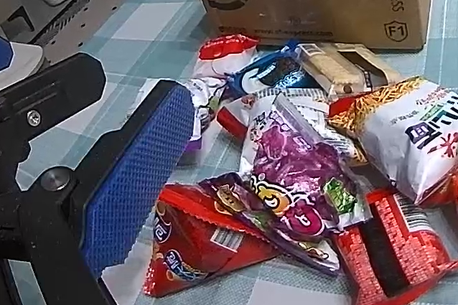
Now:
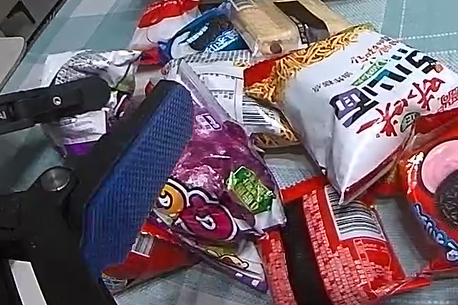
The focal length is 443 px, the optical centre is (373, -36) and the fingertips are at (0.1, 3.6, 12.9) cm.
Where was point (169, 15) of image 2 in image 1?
[232, 51]
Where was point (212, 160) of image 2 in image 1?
[311, 172]
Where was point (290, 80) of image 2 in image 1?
[369, 114]
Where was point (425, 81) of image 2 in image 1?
out of view
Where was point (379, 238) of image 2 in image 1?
[435, 232]
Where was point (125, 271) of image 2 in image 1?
[206, 265]
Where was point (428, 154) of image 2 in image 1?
out of view
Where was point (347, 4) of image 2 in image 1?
[394, 58]
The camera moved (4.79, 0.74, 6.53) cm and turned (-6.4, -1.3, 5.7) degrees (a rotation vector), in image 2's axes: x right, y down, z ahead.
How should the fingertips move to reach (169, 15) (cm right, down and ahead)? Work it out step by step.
Same point in image 1: (232, 51)
Lens distortion: too large to triangulate
Estimated depth ≈ 31.4 cm
Right of the camera ≈ -15.8 cm
Down from the camera ≈ 4.0 cm
Offset = (right, down, depth) - fingertips = (-15.8, 4.0, 31.4) - (0.1, 3.6, 12.9) = (-15.9, 0.4, 18.5) cm
Would closing now pinch that exact spot? no
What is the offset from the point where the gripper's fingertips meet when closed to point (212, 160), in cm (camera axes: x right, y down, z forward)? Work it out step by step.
Same point in image 1: (311, 172)
Lens distortion: too large to triangulate
Estimated depth ≈ 16.0 cm
Right of the camera ≈ -6.6 cm
Down from the camera ≈ 8.1 cm
Offset = (right, down, depth) - fingertips = (-6.6, 8.1, 16.0) - (0.1, 3.6, 12.9) = (-6.7, 4.5, 3.1) cm
Would closing now pinch that exact spot? no
